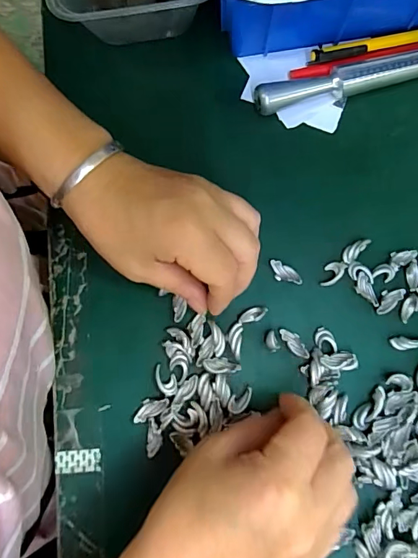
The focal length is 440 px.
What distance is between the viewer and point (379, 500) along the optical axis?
0.295 meters

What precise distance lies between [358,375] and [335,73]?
0.210m

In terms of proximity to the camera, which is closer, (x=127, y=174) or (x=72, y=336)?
(x=127, y=174)

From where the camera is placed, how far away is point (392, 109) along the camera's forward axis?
30.6 cm

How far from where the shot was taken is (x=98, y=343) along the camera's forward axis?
305mm

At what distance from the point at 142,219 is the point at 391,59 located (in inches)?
8.63

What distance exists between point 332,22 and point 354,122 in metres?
0.076

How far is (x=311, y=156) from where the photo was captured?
307mm

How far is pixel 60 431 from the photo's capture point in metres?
0.301

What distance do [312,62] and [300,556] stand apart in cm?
29.9

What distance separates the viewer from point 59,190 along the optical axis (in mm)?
248

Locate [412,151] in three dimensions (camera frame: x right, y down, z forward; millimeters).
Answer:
(150, -94, 304)

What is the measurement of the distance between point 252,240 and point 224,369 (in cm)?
8.8

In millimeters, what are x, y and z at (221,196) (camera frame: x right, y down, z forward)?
(7, -50, 256)

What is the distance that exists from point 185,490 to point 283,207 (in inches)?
7.03

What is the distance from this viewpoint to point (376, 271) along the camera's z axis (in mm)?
299

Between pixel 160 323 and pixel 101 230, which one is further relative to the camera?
pixel 160 323

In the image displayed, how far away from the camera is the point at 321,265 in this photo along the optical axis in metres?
0.302

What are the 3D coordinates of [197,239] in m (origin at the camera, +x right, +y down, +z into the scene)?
(-0.006, -0.023, 0.237)

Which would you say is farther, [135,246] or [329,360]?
[329,360]

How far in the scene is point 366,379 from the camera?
300 millimetres
